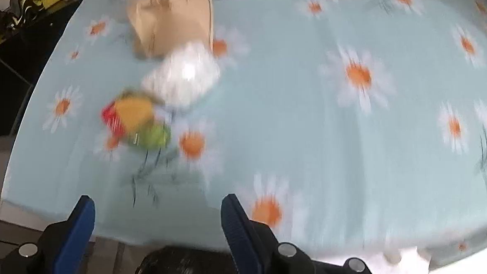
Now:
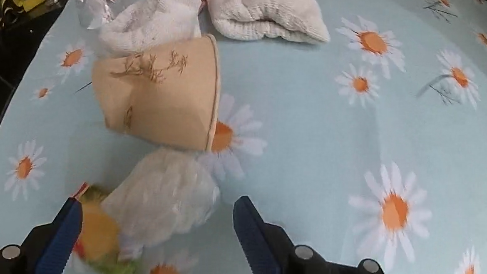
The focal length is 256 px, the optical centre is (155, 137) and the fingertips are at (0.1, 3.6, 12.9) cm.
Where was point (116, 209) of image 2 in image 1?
[147, 89]
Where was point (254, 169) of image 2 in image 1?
[244, 63]
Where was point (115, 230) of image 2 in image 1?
[148, 106]
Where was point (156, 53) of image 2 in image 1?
out of view
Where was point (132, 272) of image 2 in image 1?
[165, 137]
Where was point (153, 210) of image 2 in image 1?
[177, 81]
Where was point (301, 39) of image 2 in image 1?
out of view
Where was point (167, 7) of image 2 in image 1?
out of view
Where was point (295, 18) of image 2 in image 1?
out of view
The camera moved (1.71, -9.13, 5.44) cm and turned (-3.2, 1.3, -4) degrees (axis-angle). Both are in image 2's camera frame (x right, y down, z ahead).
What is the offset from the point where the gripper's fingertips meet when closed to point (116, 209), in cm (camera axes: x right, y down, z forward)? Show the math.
In image 1: (147, 89)
Lens distortion: small
Without the rotation = (147, 89) rotated by (3.2, -1.3, 4) degrees = (145, 73)
Disparity in y = 73 − 209 = -136 px
Pixels from centre = 73 − 137 = -64 px
Depth = (focal length × move down − pixels from centre × move ahead) ÷ disparity = (256 × (-9.13) − (-64) × 5.44) ÷ (-136) = (-2337.28 − (-348.16)) ÷ (-136) = -1989.12 ÷ (-136) = 14.6 cm
Right of the camera = (x − centre x) × depth ÷ focal length = (116 − 155) × 14.6 ÷ 256 = -2.2 cm
Down from the camera = (y − centre y) × depth ÷ focal length = (209 − 137) × 14.6 ÷ 256 = 4.1 cm
Offset = (right, down, depth) − fingertips = (-2.2, 4.1, 14.6) − (0.1, 3.6, 12.9) = (-2.3, 0.5, 1.7) cm
Between the fingers? maybe
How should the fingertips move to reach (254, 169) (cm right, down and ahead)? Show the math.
In image 1: (244, 63)
Lens distortion: too large to triangulate
Depth by eye ≈ 14.8 cm
Right of the camera ≈ 6.1 cm
Down from the camera ≈ 1.9 cm
Offset = (right, down, depth) − fingertips = (6.1, 1.9, 14.8) − (0.1, 3.6, 12.9) = (6.0, -1.7, 1.9) cm
Between the fingers? no
